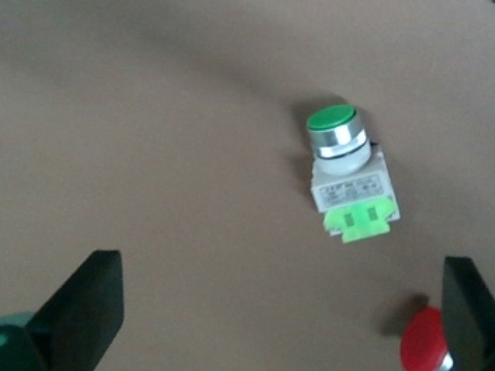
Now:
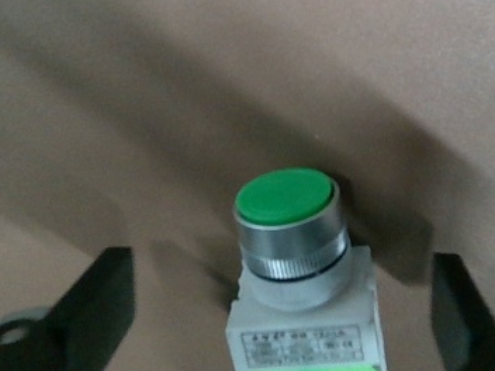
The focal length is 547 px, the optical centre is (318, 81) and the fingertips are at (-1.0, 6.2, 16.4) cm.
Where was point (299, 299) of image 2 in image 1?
[346, 166]
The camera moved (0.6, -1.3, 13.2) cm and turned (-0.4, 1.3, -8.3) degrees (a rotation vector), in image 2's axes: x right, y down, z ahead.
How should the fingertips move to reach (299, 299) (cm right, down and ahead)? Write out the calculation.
Match in image 1: (346, 166)
Lens distortion: small
Without the rotation = (346, 166) rotated by (0.4, -1.3, 8.3) degrees = (321, 164)
Disparity in y = 164 - 299 = -135 px
Pixels from centre = 164 - 81 = 83 px
Depth = (focal length * move down - pixels from centre * move ahead) / disparity = (547 * (-1.3) - 83 * 13.2) / (-135) = (-711.1 - 1095.6) / (-135) = -1806.7 / (-135) = 13.4 cm
Right of the camera = (x - centre x) * depth / focal length = (299 - 318) * 13.4 / 547 = -0.5 cm
Down from the camera = (y - centre y) * depth / focal length = (299 - 81) * 13.4 / 547 = 5.3 cm
From the fingertips = (right, down, depth) - fingertips = (-0.5, 5.3, 13.4) - (-1.0, 6.2, 16.4) = (0.5, -0.9, -3.0) cm
Would closing now pinch that exact spot? maybe
